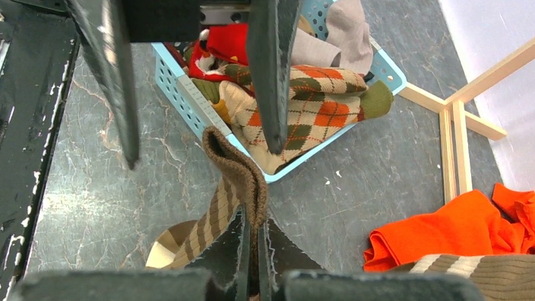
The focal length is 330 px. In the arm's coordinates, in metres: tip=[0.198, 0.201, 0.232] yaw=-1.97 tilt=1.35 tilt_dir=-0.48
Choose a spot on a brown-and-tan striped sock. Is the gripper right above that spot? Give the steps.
Brown-and-tan striped sock: pixel (530, 284)
Spot straight below the gripper: (179, 276)
Offset right in the picture ≈ 0.180 m
Offset up in the picture ≈ -0.024 m
Picture right, in the arm's axes = (cos(yaw), sin(yaw)) = (cos(-1.97), sin(-1.97)) = (-0.389, -0.921)
Picture up, in the arm's axes = (-sin(yaw), cos(yaw)) = (0.921, -0.389)
Move = offset right × picture right + offset up × picture up = 0.180 × (-0.389, -0.921) + (-0.024) × (0.921, -0.389) = (-0.092, -0.156) m
Target = tip + move = (0.198, 0.201) + (-0.092, -0.156) = (0.106, 0.045) m
Distance to move = √((-0.092)² + (-0.156)²) = 0.181 m
Lined up (within 0.02 m)? 0.181 ≥ 0.02, so no
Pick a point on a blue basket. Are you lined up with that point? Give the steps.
Blue basket: pixel (192, 106)
Spot straight below the gripper: (179, 276)
Offset right in the picture ≈ -0.015 m (as if seen from straight overhead; perspective puts the point's pixel right of the landing spot)
Offset up in the picture ≈ 0.161 m
Picture right, in the arm's axes = (cos(yaw), sin(yaw)) = (cos(-1.97), sin(-1.97)) = (-0.389, -0.921)
Picture up, in the arm's axes = (-sin(yaw), cos(yaw)) = (0.921, -0.389)
Move = offset right × picture right + offset up × picture up = -0.015 × (-0.389, -0.921) + 0.161 × (0.921, -0.389) = (0.154, -0.049) m
Target = tip + move = (0.198, 0.201) + (0.154, -0.049) = (0.352, 0.152) m
Distance to move = √(0.154² + (-0.049)²) = 0.162 m
Lined up (within 0.02 m)? 0.162 ≥ 0.02, so no
